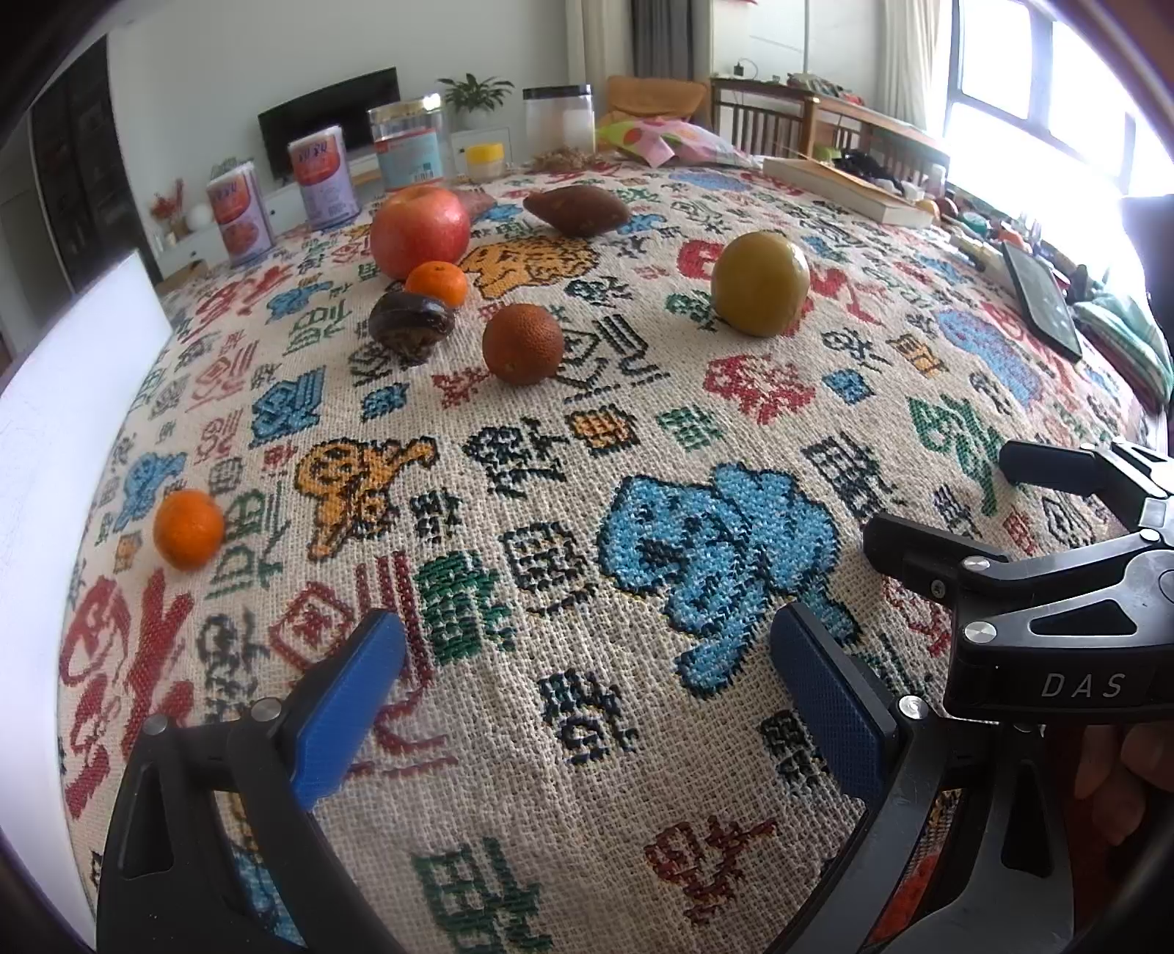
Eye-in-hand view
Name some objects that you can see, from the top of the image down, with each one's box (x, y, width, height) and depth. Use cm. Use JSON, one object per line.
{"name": "purple and white can", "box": [288, 125, 72, 104], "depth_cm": 33.8}
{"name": "clear jar blue label", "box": [376, 129, 68, 60], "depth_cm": 37.3}
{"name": "book", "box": [763, 157, 170, 70], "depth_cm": 36.9}
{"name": "brown sweet potato", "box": [523, 184, 107, 54], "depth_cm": 26.4}
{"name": "red apple", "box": [370, 185, 100, 95], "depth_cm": 22.1}
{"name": "yellow green round fruit", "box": [711, 231, 99, 106], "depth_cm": 17.1}
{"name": "small orange tangerine", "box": [404, 261, 64, 48], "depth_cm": 20.6}
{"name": "brown round fruit", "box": [482, 304, 82, 82], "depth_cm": 15.6}

